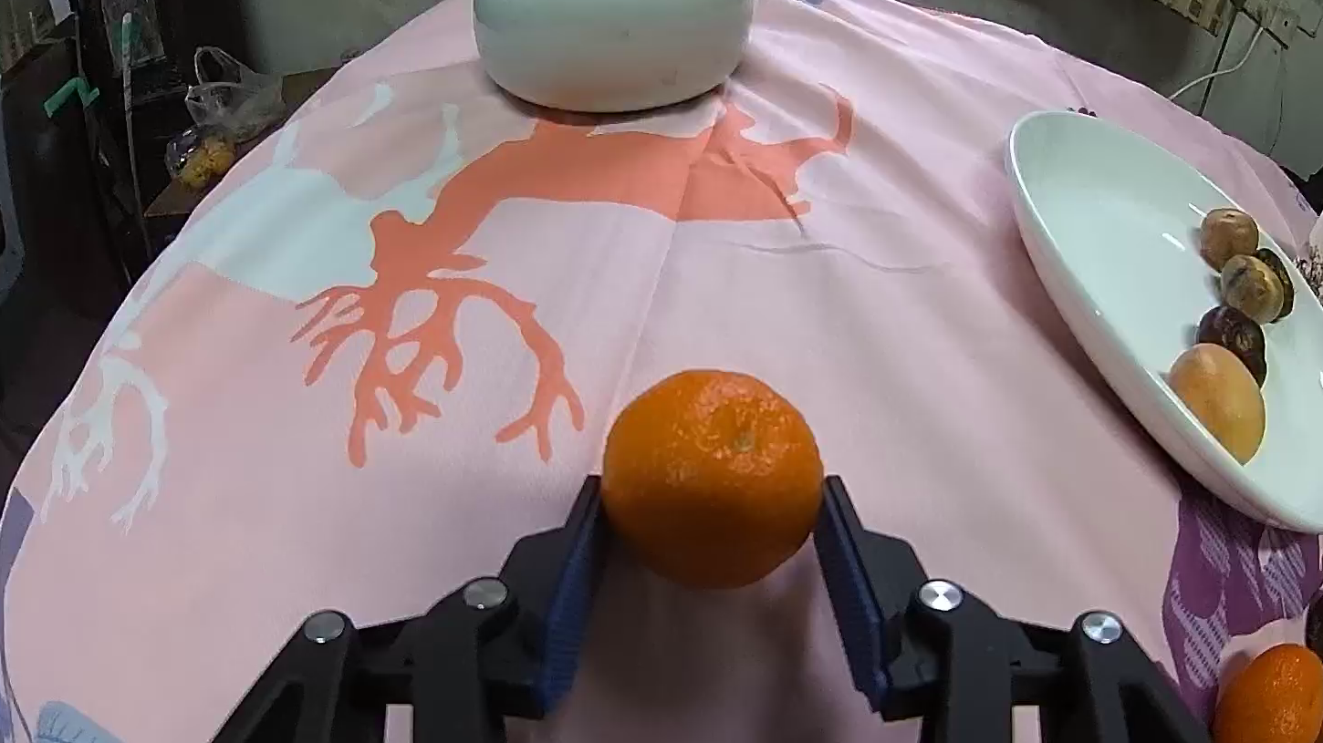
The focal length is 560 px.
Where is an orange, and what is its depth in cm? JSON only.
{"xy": [713, 468], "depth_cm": 9.6}
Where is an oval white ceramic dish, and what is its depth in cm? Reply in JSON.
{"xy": [607, 7], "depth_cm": 19.2}
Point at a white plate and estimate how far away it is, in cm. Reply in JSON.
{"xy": [1109, 212], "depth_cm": 22.9}
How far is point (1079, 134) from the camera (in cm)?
24.0
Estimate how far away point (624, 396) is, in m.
0.143
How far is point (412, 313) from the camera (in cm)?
15.0
